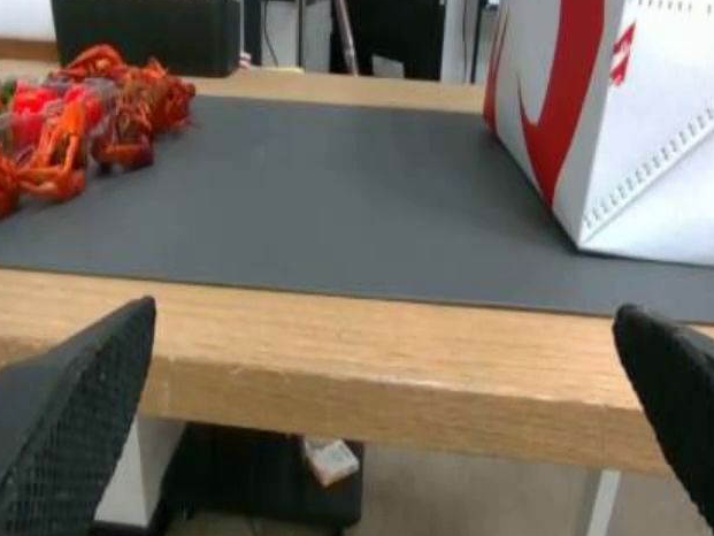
Compute the depth of the spot at (258,159) in camera coordinates. Use a full sentence. Answer: The range from the camera to the spot at (258,159) is 17 inches.
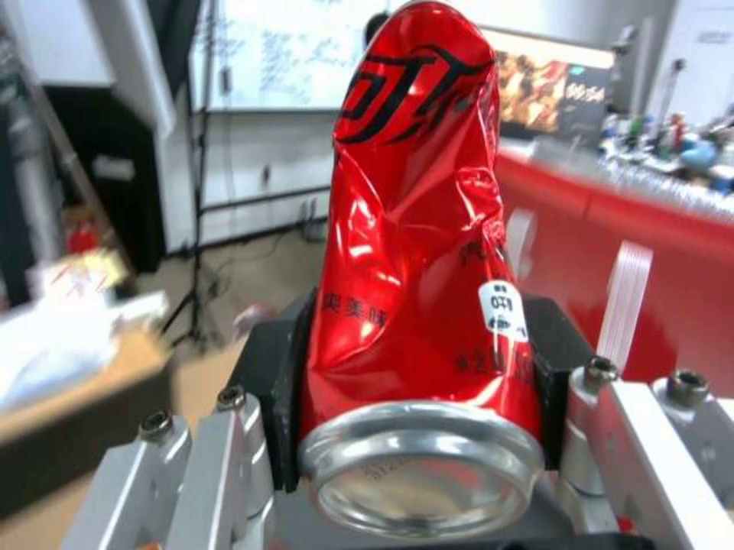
Compute the depth of the spot at (637,344) in camera coordinates. Use a full sentence. Answer: The range from the camera to the spot at (637,344) is 14 inches.
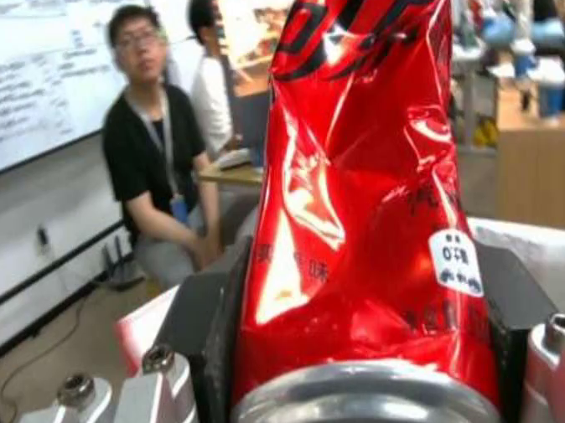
Compute the depth of the spot at (184,204) in camera coordinates. Use a full sentence. Answer: The range from the camera to the spot at (184,204) is 69 inches.
